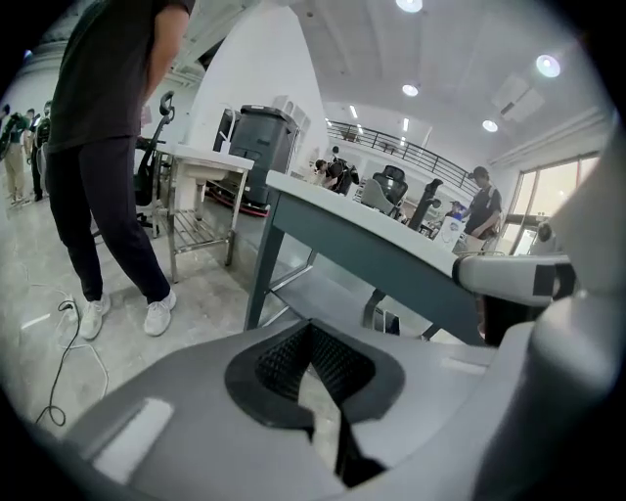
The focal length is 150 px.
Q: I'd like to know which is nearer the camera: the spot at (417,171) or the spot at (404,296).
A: the spot at (404,296)
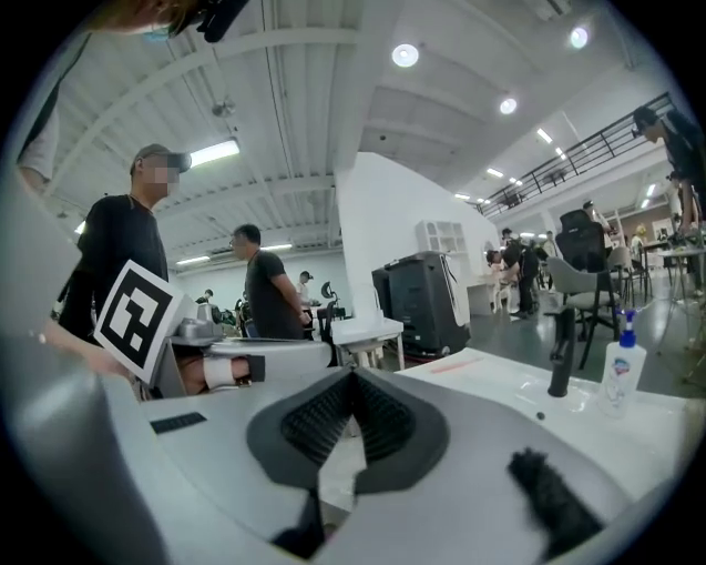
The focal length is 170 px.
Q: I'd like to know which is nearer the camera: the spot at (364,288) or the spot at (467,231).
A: the spot at (364,288)
